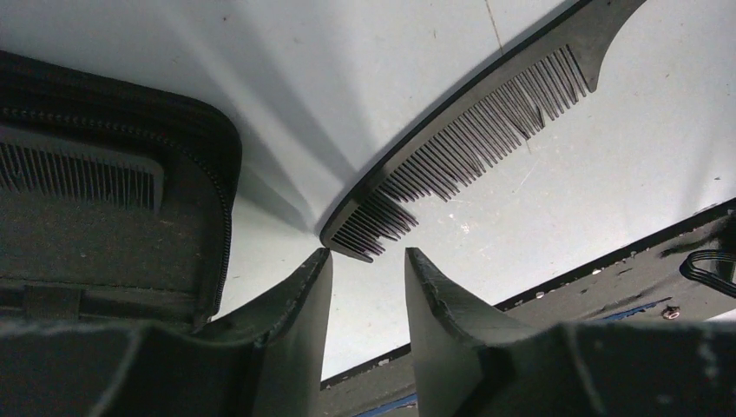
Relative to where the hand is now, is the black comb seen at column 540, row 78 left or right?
Right!
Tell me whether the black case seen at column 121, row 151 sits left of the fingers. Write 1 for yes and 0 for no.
1
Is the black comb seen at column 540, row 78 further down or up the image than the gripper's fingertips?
The black comb seen at column 540, row 78 is further up in the image.
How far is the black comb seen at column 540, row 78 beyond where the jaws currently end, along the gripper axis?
The black comb seen at column 540, row 78 is 3.1 cm ahead.
